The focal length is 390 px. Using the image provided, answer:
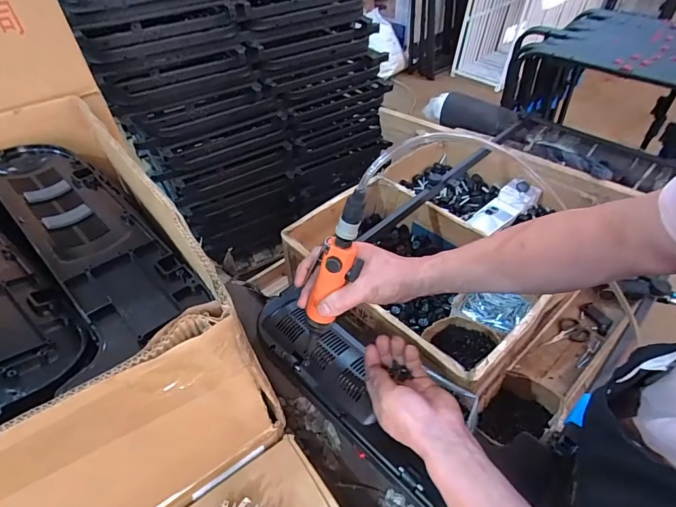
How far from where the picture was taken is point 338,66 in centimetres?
160.3

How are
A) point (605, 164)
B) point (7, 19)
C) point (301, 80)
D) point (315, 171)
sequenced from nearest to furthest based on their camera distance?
point (7, 19) < point (605, 164) < point (301, 80) < point (315, 171)

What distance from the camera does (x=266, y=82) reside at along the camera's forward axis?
4.797ft

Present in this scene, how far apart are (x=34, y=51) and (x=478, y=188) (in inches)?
42.87

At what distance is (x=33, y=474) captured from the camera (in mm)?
293

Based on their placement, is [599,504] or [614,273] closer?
[599,504]

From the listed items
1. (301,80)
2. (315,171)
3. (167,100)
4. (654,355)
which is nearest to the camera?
(654,355)

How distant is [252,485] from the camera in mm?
483

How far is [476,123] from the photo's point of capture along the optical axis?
1238 millimetres

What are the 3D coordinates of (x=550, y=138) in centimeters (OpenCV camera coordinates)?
(59.7, -32.2, 112.6)

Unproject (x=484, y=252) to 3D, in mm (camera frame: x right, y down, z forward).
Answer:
(174, 0, 470)

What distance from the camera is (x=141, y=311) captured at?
440 millimetres

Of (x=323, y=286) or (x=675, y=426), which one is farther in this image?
(x=323, y=286)

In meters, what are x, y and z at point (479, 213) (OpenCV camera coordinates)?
(0.383, -0.107, 1.075)

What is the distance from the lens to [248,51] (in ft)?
4.549

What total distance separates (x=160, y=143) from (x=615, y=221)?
1.350 meters

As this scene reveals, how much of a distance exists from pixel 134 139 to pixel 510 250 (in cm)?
127.9

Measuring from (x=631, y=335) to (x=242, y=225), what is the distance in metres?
1.449

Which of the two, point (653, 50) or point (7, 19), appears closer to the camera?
point (7, 19)

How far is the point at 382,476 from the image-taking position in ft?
1.753

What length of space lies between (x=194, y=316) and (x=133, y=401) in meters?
0.082

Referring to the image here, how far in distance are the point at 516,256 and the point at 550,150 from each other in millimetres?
811

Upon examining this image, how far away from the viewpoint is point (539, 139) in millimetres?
1140
